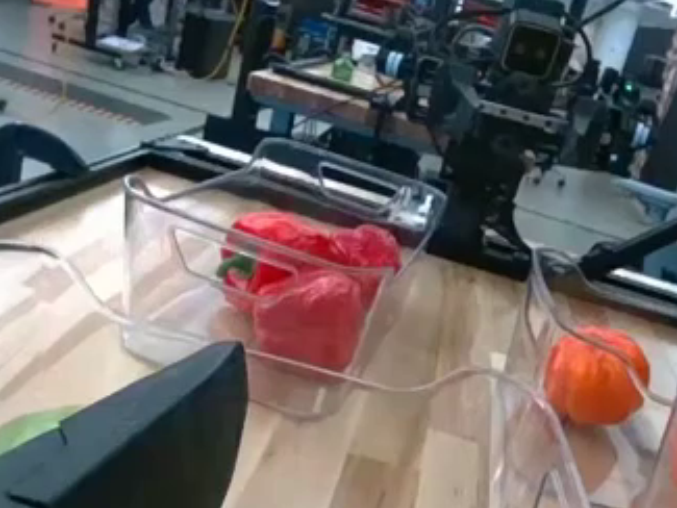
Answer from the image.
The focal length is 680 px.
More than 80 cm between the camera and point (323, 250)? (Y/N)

N

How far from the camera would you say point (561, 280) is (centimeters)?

73.2 cm

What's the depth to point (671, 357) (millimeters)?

632 mm

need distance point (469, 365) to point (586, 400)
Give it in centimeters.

10.2 cm

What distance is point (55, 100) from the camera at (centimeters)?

433.1 cm

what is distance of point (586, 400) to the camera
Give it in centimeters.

44.4 cm

